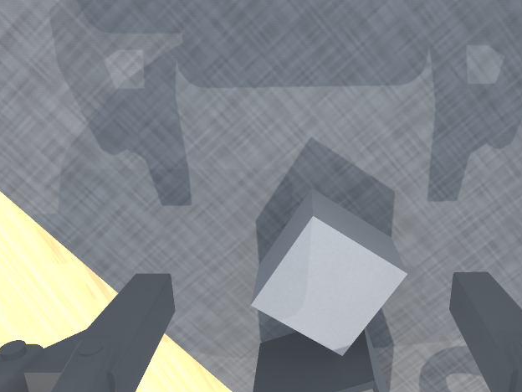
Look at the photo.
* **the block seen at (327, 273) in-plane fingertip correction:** Right: 4 mm, up: 2 mm.
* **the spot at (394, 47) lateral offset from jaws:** Right: 24 mm.
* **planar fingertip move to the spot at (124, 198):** Left: 61 mm, up: 16 mm.
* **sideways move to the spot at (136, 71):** Left: 52 mm.
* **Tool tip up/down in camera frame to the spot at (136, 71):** Up.
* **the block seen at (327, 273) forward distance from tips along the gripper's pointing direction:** 7 mm.
